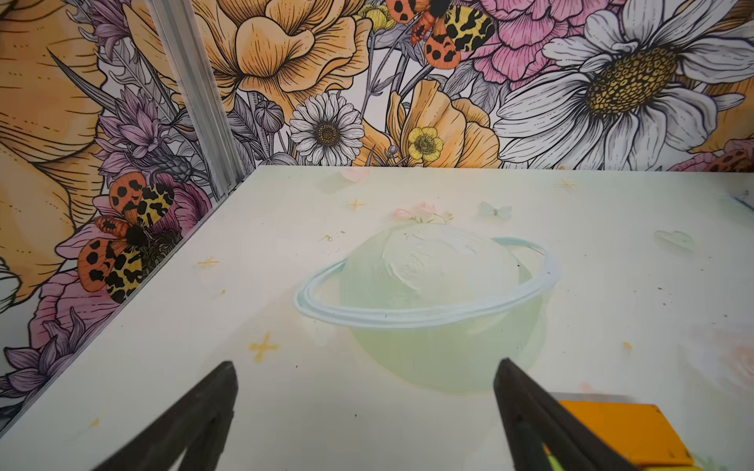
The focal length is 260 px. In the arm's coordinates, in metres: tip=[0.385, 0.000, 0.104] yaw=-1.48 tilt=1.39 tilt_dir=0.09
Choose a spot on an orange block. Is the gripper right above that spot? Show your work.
Orange block: at (620, 432)
Where the gripper would land: (373, 465)
Gap right in the picture ≈ 0.146 m
Gap up in the picture ≈ 0.010 m
Picture right, in the arm's axes = (cos(yaw), sin(yaw)) = (cos(-1.48), sin(-1.48)) = (0.091, -0.996)
Picture up, in the arm's axes = (-sin(yaw), cos(yaw)) = (0.996, 0.091)
Move = gap right × picture right + gap up × picture up = 0.146 × (0.091, -0.996) + 0.010 × (0.996, 0.091) = (0.023, -0.145) m
Goal = tip + move = (0.385, 0.000) + (0.023, -0.145) = (0.408, -0.145) m
Length of the move = √(0.023² + (-0.145)²) = 0.147 m
Lined up (within 0.02 m)? 0.147 ≥ 0.02, so no
